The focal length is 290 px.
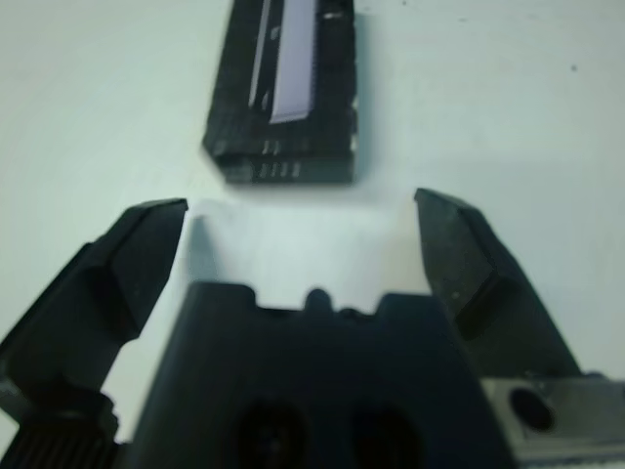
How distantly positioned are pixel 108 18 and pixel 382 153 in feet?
0.661

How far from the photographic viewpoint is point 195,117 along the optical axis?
0.156 m

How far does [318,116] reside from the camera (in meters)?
0.123

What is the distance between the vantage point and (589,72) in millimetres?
149

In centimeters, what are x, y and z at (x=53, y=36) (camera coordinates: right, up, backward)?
(-16.2, 13.3, -18.6)

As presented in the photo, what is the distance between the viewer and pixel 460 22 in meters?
0.165

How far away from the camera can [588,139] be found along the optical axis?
13.6 cm

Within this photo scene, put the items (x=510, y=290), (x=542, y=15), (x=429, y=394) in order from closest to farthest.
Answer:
(x=429, y=394), (x=510, y=290), (x=542, y=15)

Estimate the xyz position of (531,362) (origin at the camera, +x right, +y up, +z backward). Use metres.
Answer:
(0.049, -0.026, -0.059)

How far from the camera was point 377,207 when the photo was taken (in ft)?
0.434

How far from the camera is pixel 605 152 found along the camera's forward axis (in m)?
0.133

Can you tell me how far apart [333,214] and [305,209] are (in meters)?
0.013

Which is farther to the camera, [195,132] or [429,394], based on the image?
[195,132]

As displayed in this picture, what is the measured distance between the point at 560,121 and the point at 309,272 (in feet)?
0.478

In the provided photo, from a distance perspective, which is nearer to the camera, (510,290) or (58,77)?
(510,290)

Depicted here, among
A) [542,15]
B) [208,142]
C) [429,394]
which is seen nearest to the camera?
[429,394]

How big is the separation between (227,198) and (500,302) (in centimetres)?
11.3

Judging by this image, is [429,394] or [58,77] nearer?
[429,394]

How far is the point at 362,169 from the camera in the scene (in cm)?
13.9

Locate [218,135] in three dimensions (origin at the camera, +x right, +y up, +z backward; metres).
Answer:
(-0.034, 0.044, -0.126)

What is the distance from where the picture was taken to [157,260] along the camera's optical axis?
3.71 inches

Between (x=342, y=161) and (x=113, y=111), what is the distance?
134mm

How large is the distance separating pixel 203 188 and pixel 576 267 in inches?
6.62
